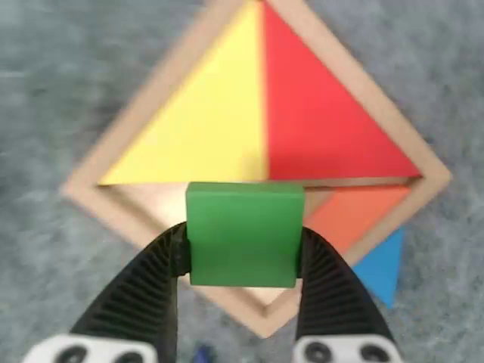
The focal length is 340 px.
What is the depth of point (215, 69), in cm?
13.9
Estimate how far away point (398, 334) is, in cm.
19.0
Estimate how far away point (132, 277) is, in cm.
9.4
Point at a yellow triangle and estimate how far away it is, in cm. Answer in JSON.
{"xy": [206, 136], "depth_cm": 14.7}
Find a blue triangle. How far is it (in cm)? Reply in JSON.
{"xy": [379, 268], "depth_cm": 17.2}
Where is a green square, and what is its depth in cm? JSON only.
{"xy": [244, 227], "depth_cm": 11.5}
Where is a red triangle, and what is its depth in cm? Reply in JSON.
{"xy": [323, 136], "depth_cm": 14.9}
